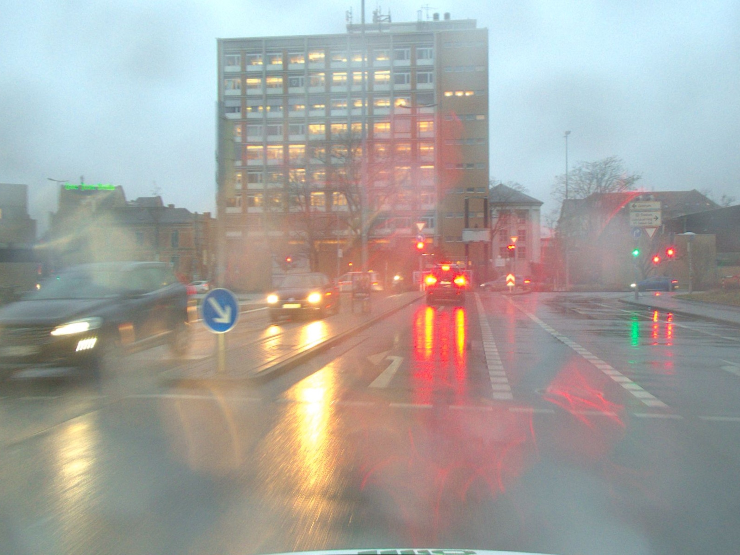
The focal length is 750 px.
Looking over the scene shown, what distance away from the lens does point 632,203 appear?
41.6 metres

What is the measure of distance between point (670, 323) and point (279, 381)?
3549 cm

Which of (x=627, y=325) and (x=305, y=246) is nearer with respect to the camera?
(x=305, y=246)

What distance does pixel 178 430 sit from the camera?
10027mm

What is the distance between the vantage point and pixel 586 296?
42433 mm

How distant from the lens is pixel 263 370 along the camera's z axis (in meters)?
10.3

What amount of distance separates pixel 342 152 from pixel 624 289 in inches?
1367

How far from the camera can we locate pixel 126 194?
9.99 meters

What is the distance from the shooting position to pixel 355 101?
1037 centimetres

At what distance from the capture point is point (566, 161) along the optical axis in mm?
42232

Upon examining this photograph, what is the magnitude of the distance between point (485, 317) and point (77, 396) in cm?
4232

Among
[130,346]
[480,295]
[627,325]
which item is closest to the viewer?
[130,346]

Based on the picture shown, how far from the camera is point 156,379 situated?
10099 millimetres

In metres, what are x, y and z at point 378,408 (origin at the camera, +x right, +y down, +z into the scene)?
(0.09, 1.40, 8.38)

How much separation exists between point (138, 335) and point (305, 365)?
2.27 metres

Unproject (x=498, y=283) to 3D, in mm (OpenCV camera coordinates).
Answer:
(8700, 384, 50429)

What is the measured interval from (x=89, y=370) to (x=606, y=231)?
36614mm

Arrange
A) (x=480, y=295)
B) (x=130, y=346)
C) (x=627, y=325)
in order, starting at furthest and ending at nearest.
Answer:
(x=480, y=295)
(x=627, y=325)
(x=130, y=346)

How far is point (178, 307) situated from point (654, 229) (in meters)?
36.2

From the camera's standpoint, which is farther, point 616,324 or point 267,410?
point 616,324

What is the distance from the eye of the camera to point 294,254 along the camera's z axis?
10.5 meters

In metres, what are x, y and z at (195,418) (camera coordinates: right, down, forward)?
(-2.35, 1.82, 10.12)

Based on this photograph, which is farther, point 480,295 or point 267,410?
point 480,295
